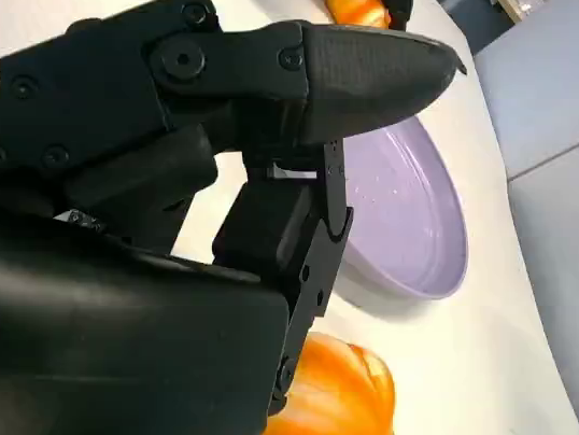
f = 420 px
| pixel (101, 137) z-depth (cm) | 6.3 |
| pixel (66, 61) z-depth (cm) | 6.3 |
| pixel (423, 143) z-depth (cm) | 37.1 |
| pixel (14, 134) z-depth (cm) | 6.1 |
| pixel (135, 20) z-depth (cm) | 6.6 |
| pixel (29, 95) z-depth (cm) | 6.2 |
